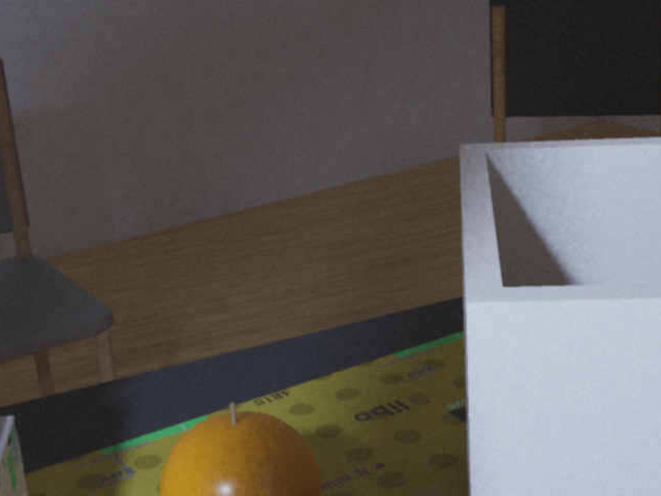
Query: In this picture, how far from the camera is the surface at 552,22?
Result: The depth is 2.508 metres.
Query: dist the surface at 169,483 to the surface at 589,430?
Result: It comes to 0.206 metres.
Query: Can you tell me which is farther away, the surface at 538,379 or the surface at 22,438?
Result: The surface at 22,438, I'd say.
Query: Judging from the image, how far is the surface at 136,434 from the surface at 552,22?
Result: 2.055 metres or so.
